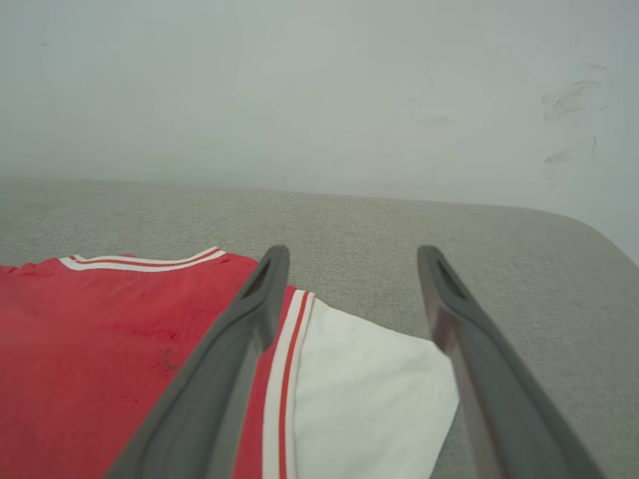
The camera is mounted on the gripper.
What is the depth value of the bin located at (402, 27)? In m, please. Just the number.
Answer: no bin in this image
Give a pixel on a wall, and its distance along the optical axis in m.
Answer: (258, 87), 0.521 m
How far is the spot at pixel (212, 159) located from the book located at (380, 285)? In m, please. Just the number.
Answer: not visible
